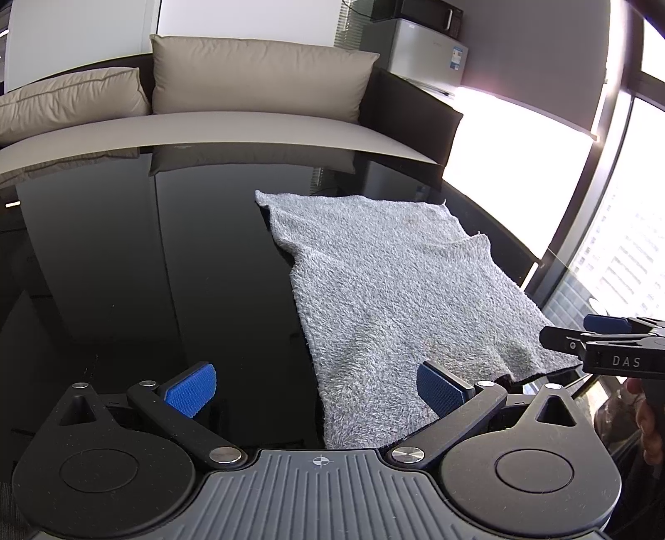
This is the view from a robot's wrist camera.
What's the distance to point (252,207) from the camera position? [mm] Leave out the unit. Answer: 341
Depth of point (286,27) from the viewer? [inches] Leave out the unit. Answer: 43.6
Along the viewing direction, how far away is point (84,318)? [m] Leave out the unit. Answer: 0.184
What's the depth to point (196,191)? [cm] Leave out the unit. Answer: 36.1
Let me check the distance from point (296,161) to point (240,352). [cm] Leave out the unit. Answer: 40.0
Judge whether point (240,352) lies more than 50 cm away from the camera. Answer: no
